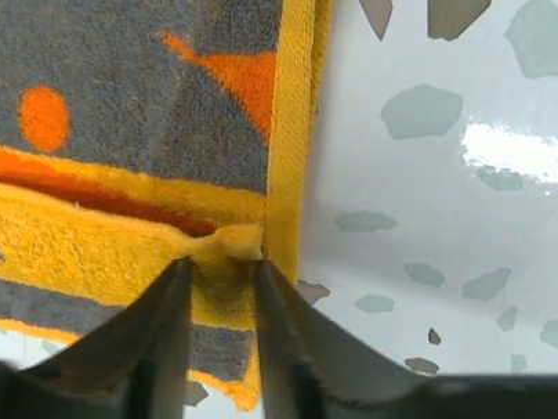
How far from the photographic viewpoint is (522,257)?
0.514 ft

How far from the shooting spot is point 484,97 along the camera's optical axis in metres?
0.14

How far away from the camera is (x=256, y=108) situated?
14.4cm

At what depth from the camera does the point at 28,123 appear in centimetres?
15.9

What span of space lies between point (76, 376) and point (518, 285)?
131 millimetres

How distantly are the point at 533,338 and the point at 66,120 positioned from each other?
0.502 feet

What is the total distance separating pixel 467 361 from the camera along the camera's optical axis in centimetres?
17.6

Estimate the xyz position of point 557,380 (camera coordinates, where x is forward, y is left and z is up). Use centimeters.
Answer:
(3.5, -1.7, -1.1)

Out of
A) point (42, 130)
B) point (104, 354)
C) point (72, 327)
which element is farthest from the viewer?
point (72, 327)

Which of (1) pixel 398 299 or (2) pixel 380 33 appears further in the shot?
(1) pixel 398 299

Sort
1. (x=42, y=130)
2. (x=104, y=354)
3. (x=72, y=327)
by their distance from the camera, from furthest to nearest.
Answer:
(x=72, y=327), (x=42, y=130), (x=104, y=354)

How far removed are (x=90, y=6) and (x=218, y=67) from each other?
1.51 inches

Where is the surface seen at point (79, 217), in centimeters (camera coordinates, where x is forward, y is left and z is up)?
(16.6, 6.3, -0.3)

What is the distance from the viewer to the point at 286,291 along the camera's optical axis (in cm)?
12.1

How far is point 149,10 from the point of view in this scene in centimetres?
13.6

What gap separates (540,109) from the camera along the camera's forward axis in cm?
13.8

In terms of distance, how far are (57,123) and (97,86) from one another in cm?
1.9

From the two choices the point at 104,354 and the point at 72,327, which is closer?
the point at 104,354

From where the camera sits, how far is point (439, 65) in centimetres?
13.8

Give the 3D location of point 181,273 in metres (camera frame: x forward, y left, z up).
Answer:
(0.132, 0.024, -0.016)

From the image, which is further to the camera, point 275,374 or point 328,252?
point 328,252

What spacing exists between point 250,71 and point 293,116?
0.053ft

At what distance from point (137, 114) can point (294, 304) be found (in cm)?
7.5
